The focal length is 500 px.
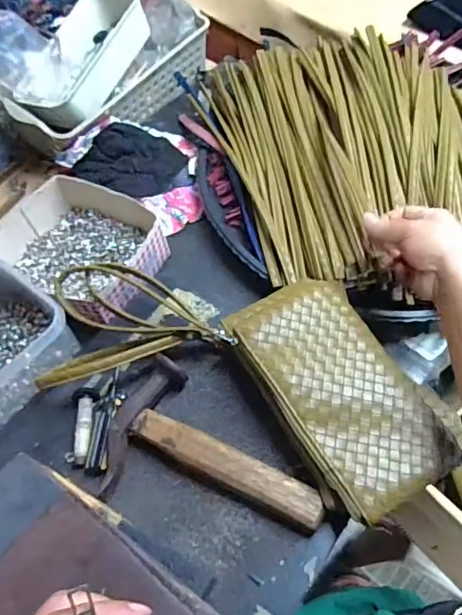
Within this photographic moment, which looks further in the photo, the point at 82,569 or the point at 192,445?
the point at 192,445

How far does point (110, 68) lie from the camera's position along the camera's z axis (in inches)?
25.85

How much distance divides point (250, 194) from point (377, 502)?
353 mm

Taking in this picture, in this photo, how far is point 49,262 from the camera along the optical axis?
0.580 m

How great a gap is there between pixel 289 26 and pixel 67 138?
1.320 feet

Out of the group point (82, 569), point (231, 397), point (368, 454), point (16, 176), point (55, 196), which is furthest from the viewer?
point (16, 176)

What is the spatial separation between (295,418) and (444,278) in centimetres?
16.4

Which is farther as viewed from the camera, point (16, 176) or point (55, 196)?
point (16, 176)

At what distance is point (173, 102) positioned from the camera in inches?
29.11

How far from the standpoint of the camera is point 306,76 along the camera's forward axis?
0.615 m

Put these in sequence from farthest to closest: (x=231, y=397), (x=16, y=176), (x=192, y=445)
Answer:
1. (x=16, y=176)
2. (x=231, y=397)
3. (x=192, y=445)

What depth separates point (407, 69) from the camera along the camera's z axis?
2.005ft

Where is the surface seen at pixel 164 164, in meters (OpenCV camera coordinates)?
(-0.080, -0.178, 0.653)

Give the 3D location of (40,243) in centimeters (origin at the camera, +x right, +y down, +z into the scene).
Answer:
(-20.7, -6.9, 58.9)

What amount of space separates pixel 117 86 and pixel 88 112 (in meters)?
0.056

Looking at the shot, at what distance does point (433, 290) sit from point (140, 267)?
0.295 m

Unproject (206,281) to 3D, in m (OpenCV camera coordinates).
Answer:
(-0.025, -0.028, 0.576)

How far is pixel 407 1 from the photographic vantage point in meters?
0.782

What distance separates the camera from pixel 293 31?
79.5 centimetres

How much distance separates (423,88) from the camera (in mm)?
591

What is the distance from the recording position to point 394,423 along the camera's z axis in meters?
0.394

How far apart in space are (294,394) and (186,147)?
1.329 feet

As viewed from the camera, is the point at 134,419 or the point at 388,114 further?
the point at 388,114
